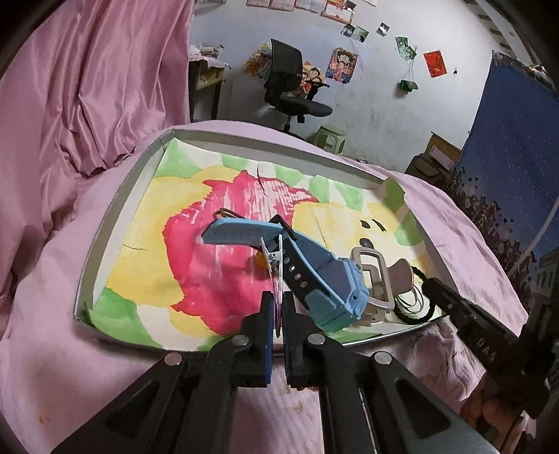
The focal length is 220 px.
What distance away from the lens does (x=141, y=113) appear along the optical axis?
0.533m

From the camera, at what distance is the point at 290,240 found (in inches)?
5.02

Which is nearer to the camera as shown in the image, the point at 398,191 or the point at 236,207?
the point at 236,207

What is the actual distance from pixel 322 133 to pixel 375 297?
6.579 ft

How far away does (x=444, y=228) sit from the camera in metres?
0.372

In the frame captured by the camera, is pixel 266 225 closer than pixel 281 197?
Yes

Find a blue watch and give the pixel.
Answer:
(335,286)

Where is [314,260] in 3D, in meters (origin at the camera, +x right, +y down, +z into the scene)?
(0.027, 0.012, 0.147)

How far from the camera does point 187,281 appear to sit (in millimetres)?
140

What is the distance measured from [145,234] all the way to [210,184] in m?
0.094

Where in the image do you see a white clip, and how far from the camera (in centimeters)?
(271, 257), 13.0 centimeters

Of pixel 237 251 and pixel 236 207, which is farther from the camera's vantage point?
pixel 236 207

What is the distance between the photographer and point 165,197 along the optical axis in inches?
7.29

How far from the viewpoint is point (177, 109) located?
2.149 ft

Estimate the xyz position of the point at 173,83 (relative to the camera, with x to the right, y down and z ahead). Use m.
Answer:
(-0.394, -0.612, 0.584)

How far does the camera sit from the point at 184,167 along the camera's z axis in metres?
0.222

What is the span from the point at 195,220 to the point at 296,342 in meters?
0.144

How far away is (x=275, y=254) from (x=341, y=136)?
203.6 centimetres

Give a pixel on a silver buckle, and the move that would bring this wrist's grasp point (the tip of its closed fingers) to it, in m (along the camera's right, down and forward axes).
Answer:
(372,276), offset (0.082, -0.007, 0.038)

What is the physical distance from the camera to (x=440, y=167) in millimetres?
1175

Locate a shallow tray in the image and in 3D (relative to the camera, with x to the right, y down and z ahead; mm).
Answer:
[105, 224], at (-118, -14, 114)
